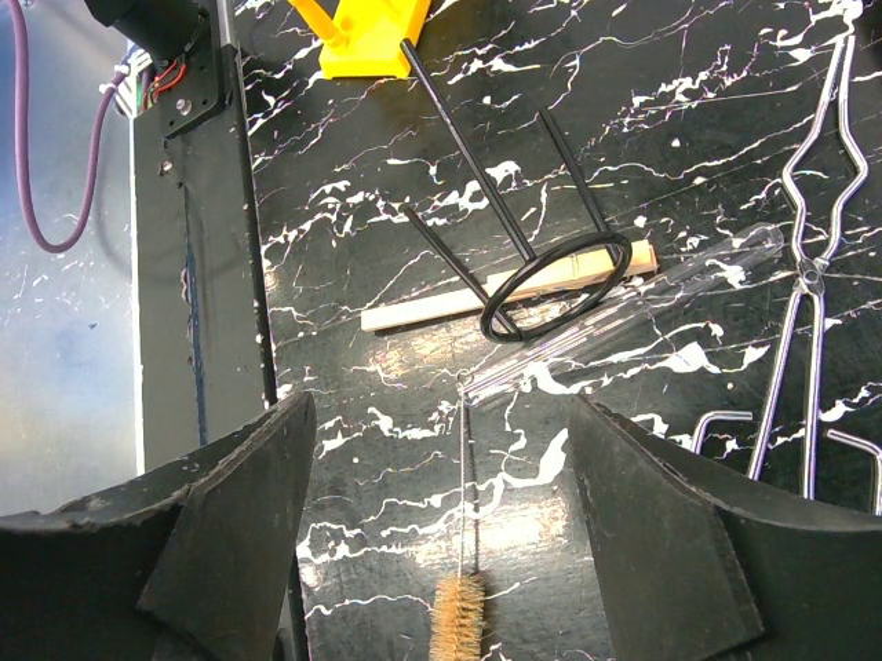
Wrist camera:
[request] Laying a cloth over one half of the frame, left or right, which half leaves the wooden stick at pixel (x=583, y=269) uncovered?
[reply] Left.
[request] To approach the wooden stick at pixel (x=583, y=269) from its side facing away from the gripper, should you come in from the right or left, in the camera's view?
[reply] Right.
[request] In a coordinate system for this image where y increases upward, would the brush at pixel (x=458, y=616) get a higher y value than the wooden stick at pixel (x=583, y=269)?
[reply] No.
